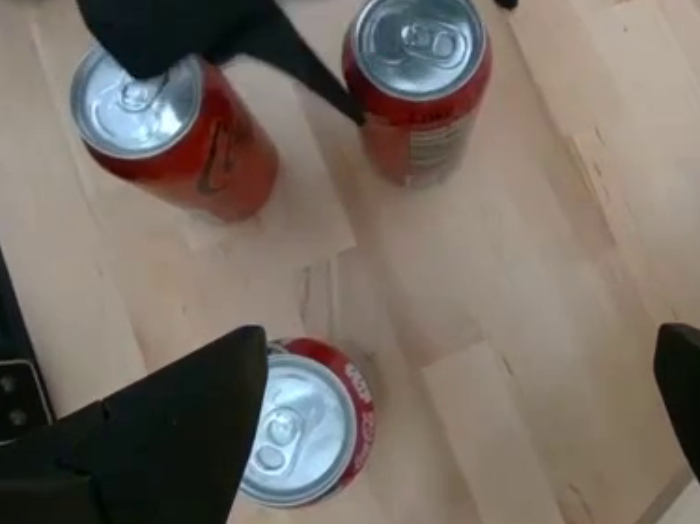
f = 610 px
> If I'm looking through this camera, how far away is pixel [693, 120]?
0.344 m.
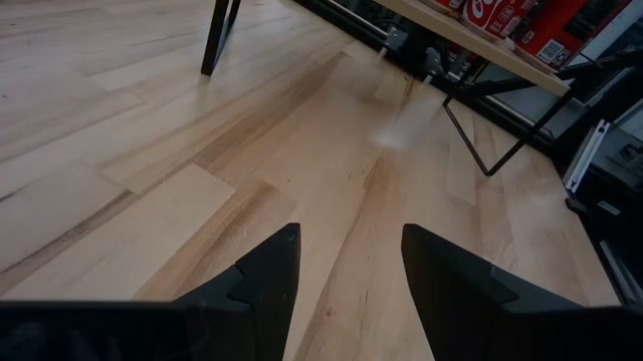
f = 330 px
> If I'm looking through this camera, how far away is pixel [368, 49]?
0.658 m.
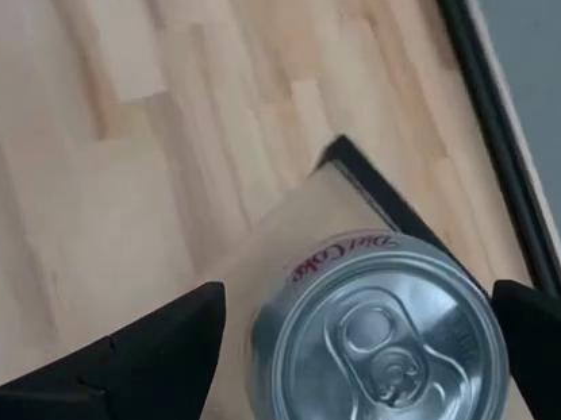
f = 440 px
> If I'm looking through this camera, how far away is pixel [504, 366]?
0.087 m.
